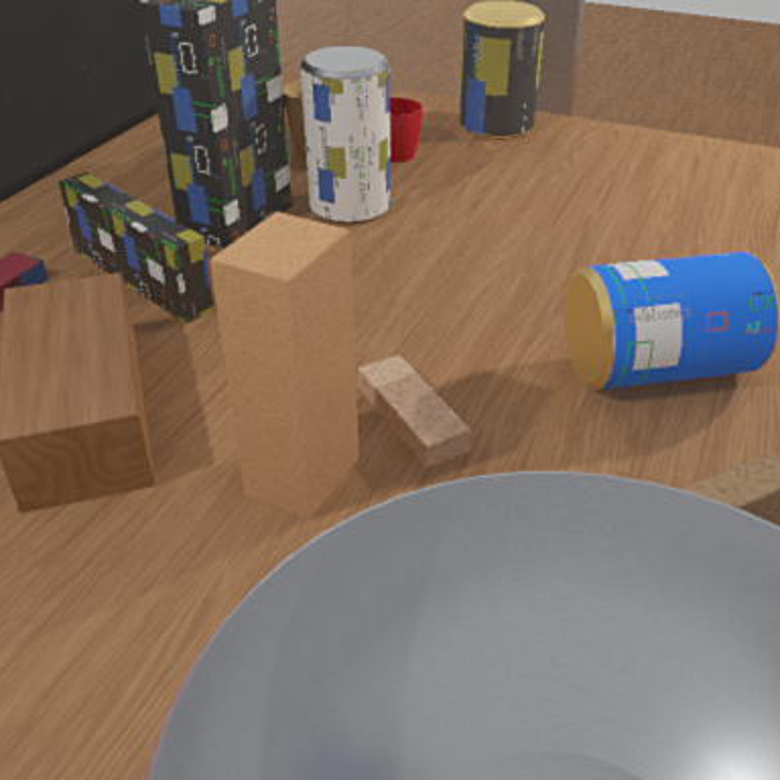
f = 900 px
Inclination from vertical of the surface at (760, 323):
23 deg
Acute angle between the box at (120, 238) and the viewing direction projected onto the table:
45 deg
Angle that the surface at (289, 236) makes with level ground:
0 deg
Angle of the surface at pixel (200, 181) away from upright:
0 deg
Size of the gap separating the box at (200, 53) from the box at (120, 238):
1.8 in
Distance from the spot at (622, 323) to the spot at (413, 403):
5.0 in
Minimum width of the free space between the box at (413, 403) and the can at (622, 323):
3.4 in
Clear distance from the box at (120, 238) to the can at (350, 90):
5.5 in
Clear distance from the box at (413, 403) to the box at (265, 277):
1.1 in
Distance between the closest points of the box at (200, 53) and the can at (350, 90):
0.6 in
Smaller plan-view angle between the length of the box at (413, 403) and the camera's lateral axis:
62 deg
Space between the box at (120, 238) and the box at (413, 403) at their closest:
5.3 in
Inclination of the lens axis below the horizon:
38 deg
